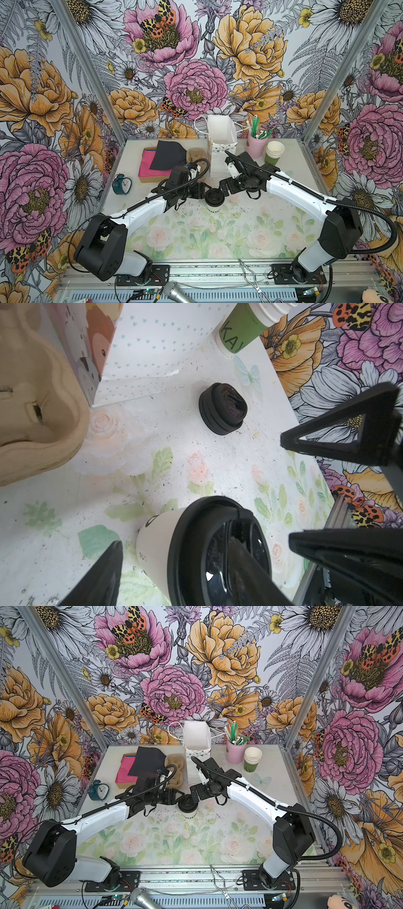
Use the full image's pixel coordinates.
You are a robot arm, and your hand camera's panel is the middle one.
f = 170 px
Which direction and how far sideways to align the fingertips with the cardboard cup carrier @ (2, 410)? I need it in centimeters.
Around 14.4 centimeters to the left.
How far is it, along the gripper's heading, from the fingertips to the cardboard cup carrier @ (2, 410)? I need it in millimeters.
Looks like 85 millimeters.
